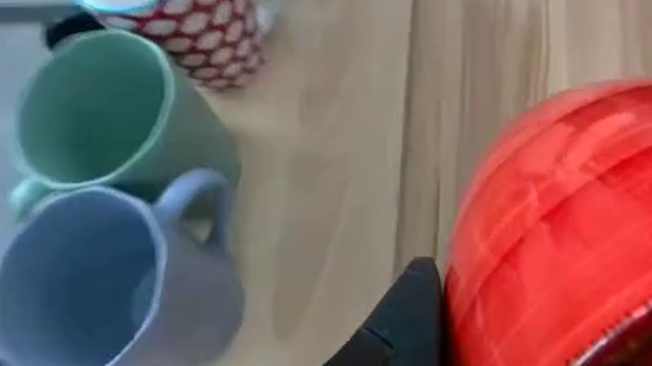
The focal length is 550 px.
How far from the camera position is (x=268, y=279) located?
1.107 feet

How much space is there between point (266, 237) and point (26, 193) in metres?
0.127

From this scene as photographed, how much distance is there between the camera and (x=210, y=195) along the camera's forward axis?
29.4cm

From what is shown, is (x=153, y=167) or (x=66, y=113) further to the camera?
(x=66, y=113)

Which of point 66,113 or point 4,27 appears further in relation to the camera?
point 4,27

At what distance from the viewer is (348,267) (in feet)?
1.067

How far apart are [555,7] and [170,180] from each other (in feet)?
0.983

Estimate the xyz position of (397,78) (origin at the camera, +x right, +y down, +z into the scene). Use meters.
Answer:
(0.048, -0.069, 0.359)

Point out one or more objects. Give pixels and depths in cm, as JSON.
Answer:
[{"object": "lavender mug", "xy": [118, 287], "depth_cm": 33.8}]

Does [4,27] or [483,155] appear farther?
[4,27]

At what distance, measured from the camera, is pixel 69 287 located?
30.1 centimetres

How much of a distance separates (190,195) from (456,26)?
0.816 feet

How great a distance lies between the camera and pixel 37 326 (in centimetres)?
27.7

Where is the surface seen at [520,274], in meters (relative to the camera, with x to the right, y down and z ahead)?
(0.027, 0.013, 0.071)

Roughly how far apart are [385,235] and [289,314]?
0.239 ft

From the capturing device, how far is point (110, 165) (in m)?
0.335

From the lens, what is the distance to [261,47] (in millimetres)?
380

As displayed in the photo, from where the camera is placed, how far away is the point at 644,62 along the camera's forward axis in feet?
1.168
